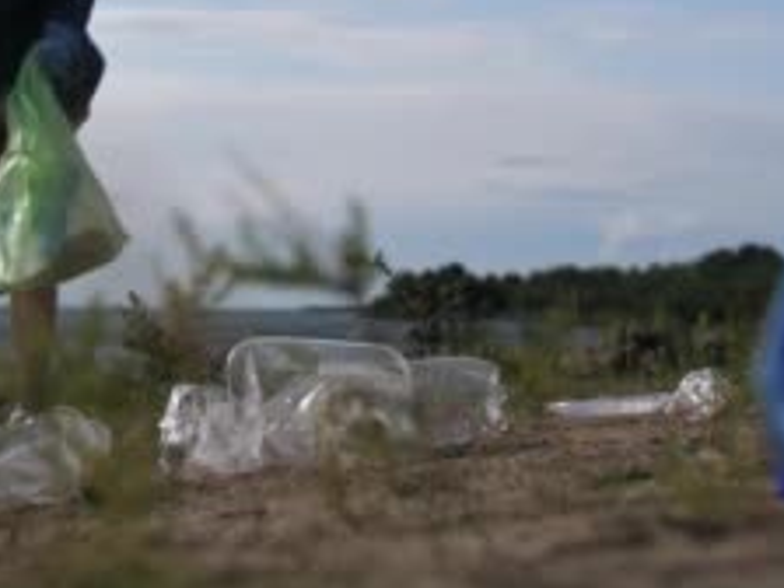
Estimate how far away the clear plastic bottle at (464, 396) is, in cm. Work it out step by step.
Opposite edges: (411, 401), (506, 401)
Actual size ≈ 24.9 cm
Size in pixels = 506 - 411 = 95 px
Focal length ≈ 1930 px
Depth = focal length × actual size / size in pixels = 1930 × 24.9 / 95 = 505.9 cm
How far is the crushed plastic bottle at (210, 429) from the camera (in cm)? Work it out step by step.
Opposite edges: (158, 429), (263, 429)
Actual size ≈ 25.4 cm
Size in pixels = 263 - 158 = 105 px
Depth = focal length × actual size / size in pixels = 1930 × 25.4 / 105 = 466.9 cm
